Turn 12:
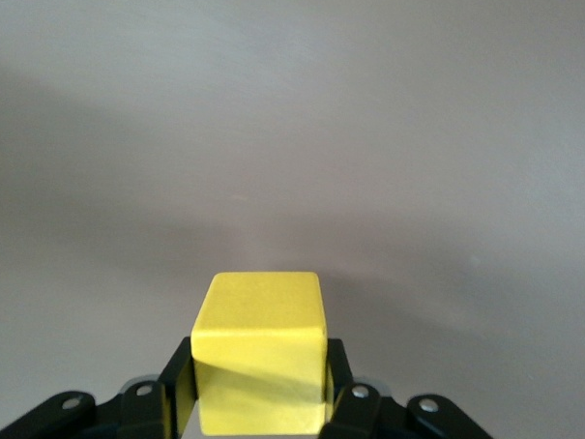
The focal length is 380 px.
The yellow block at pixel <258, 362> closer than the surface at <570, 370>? Yes.
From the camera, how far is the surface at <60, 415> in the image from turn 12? About 0.100 meters.
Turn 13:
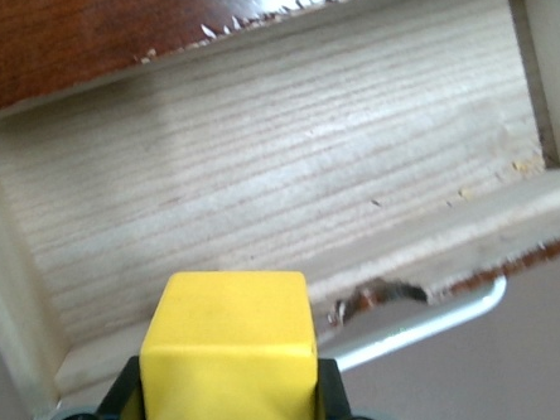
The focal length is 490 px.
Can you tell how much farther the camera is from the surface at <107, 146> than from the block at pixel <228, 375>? About 0.114 meters.
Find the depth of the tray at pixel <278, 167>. About 0.266 meters.
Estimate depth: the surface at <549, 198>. About 0.257 meters.
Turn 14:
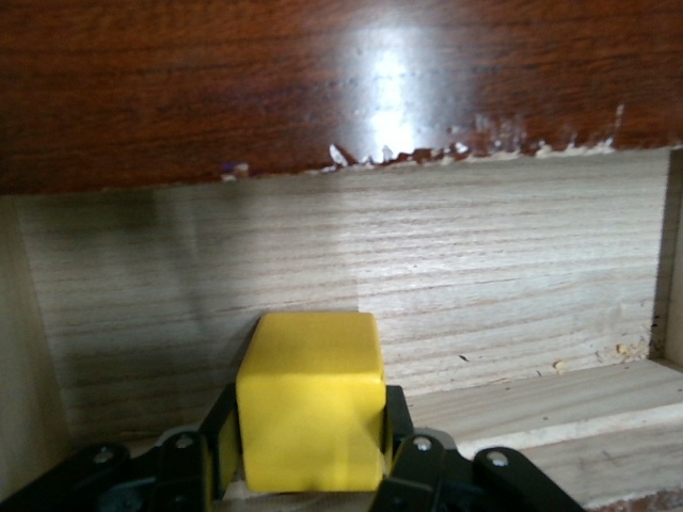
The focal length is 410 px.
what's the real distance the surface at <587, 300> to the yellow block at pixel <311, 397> About 0.157 meters.
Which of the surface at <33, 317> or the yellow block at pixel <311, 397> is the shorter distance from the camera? The yellow block at pixel <311, 397>.
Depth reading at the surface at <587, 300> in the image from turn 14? About 0.211 meters.
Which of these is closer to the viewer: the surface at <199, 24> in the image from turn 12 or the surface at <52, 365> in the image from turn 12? The surface at <199, 24> in the image from turn 12.
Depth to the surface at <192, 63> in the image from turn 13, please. About 0.252 meters.
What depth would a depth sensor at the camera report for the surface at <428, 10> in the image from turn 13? About 0.271 meters.
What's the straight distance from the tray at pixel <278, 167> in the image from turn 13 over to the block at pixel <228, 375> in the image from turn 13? About 0.149 meters.
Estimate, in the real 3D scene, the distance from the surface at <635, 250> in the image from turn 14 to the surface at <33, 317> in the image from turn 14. About 0.279 meters.
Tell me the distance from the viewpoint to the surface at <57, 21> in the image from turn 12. About 0.265 meters.
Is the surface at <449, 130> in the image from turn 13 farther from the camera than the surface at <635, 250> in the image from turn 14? Yes.
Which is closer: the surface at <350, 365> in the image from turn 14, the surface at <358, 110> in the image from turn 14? The surface at <358, 110> in the image from turn 14.
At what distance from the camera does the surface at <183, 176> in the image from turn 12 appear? About 0.280 meters.
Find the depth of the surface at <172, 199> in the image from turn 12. About 0.285 meters.
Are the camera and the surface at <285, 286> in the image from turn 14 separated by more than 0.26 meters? No.
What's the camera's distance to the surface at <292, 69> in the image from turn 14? About 0.085 meters.
